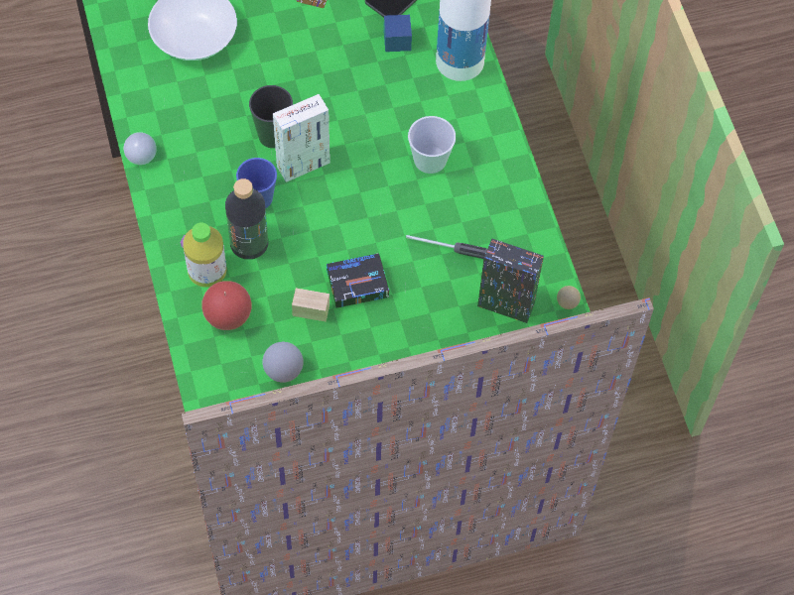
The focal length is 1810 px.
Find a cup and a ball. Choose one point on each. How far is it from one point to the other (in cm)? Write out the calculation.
Cup: at (264, 109), depth ≈ 317.9 cm
Ball: at (140, 148), depth ≈ 313.1 cm
Gap across the image ≈ 22.3 cm
Depth gap = 317.9 - 313.1 = 4.8 cm
Straight-line distance = sqrt(gap across the image^2 + depth gap^2) = sqrt(22.3^2 + 4.8^2) = 22.8 cm
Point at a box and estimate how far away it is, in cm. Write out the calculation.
Position in the image: (302, 138)
Edges: (275, 140), (329, 136)
Span in the image = sqrt((329 - 275)^2 + (140 - 136)^2) = 54 px
True span ≈ 9.6 cm
Distance = focal length * true span / span in the image = 1810 * 9.6 / 54 = 321.8 cm
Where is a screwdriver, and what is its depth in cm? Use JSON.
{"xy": [458, 247], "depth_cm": 309.5}
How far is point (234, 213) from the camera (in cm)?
297.5
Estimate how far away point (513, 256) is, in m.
2.911
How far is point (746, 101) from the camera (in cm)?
410.5
